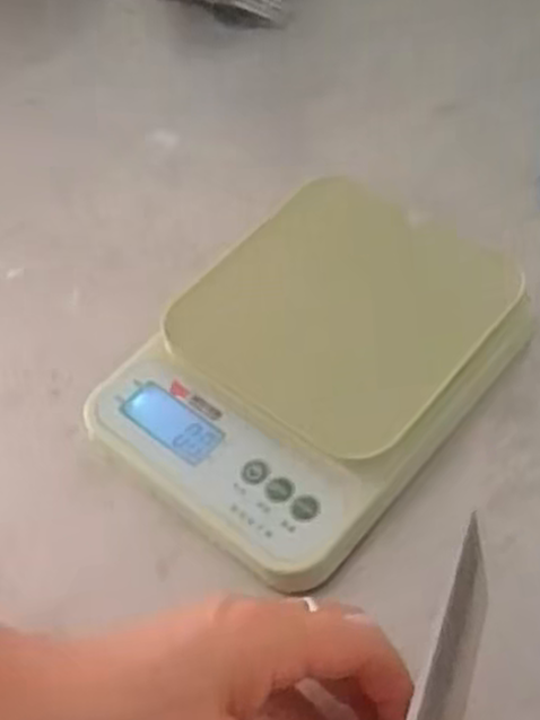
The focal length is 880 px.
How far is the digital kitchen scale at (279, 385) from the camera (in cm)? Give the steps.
Endpoints: (437, 224), (189, 520)
Physical span: about 19.3 cm
Span in pixels = sqrt((437 - 189)^2 + (520 - 224)^2) = 386 px
Distance from the camera = focal length * physical span / span in pixels = 880 * 19.3 / 386 = 44.0 cm
